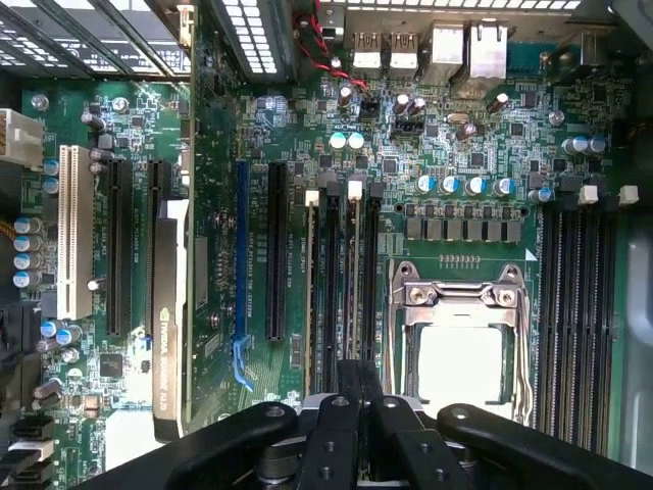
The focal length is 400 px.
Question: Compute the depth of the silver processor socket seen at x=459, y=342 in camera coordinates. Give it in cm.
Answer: roughly 20.6 centimeters

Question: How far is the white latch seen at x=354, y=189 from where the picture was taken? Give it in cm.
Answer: roughly 19.2 centimeters

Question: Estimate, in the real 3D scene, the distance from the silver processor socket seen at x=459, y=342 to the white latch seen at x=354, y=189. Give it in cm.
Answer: roughly 9.5 centimeters

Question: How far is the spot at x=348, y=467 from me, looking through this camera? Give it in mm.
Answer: roughly 77 millimeters

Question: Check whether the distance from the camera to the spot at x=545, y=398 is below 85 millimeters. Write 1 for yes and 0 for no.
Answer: 0

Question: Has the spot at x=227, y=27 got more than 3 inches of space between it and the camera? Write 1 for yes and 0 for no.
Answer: 1

